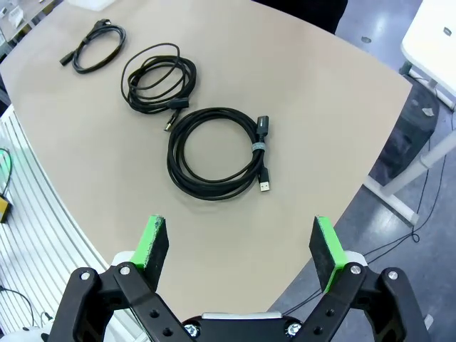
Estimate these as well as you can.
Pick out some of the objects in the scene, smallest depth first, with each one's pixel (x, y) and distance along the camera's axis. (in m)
- coiled black cable: [179, 172], 0.368 m
- white table: [332, 107], 0.395 m
- coiled black cable: [177, 97], 0.425 m
- coiled black cable: [102, 26], 0.530 m
- white table: [41, 244], 0.534 m

